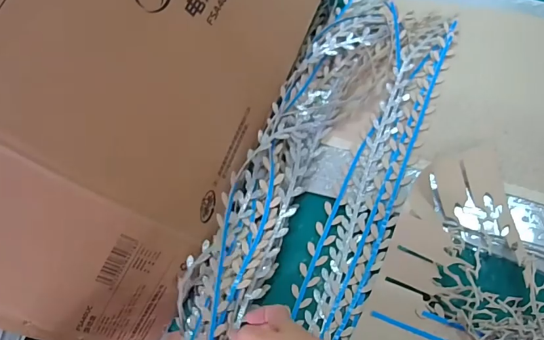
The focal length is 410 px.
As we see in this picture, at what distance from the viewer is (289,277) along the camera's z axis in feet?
1.69

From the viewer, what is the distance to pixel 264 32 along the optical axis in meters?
0.55

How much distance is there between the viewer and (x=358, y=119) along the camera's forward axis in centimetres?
58.5

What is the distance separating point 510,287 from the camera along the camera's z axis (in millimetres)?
410

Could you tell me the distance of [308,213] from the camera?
0.56m

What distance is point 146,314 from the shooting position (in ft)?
1.62

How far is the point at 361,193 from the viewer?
52.8cm

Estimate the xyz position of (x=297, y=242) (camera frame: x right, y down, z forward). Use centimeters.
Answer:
(3.4, 9.7, 53.5)

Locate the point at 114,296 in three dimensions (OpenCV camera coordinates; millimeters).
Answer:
(-194, 156, 454)

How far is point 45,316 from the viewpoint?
0.39m

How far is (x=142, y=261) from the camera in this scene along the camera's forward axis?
467mm
